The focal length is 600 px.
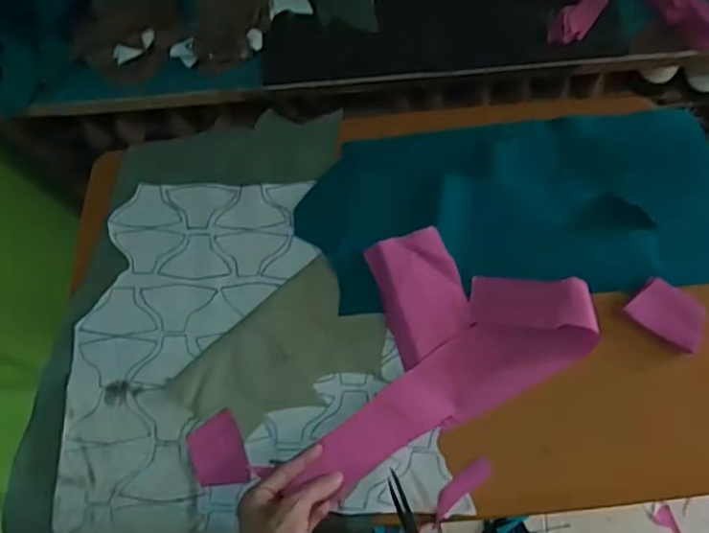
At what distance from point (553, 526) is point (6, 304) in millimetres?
1186

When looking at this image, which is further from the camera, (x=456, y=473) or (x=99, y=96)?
(x=99, y=96)

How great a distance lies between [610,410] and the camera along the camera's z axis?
59.9cm

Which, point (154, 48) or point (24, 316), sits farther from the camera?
point (24, 316)

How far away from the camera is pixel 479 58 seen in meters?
0.99

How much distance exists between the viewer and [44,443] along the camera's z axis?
0.67 meters

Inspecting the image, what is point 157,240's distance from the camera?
0.74 m

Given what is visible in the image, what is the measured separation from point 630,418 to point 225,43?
0.75 meters

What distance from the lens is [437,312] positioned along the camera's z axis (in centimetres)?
66.9

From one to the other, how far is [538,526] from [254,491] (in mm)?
909

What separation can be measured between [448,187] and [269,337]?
27.0 cm

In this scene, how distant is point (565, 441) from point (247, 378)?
0.34 meters

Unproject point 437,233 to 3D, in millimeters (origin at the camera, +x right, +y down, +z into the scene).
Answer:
(95, -38, 691)

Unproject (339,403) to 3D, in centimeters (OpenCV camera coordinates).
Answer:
(-1.6, 15.0, 66.1)

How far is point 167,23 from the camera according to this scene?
0.94 meters

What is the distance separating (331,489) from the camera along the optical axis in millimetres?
574

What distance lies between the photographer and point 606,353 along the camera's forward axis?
0.63 m

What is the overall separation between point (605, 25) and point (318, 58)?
0.45 meters

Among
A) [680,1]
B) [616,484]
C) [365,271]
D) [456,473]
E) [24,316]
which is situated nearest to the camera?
[616,484]

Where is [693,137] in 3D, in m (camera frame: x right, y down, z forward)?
(0.402, -0.153, 0.717)

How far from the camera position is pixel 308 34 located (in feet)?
3.05

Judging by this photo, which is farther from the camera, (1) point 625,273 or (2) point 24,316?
(2) point 24,316

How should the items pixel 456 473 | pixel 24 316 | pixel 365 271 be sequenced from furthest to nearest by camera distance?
pixel 24 316, pixel 365 271, pixel 456 473
